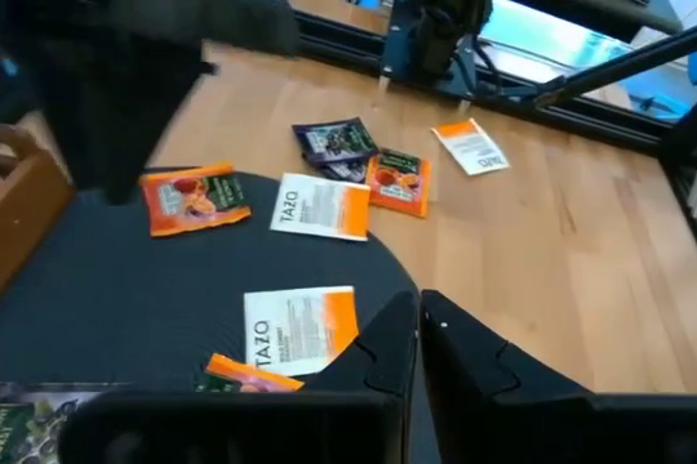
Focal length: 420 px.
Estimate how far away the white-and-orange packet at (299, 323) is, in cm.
32.1
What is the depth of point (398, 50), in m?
0.54
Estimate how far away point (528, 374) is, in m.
0.06
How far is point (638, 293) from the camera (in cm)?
42.3
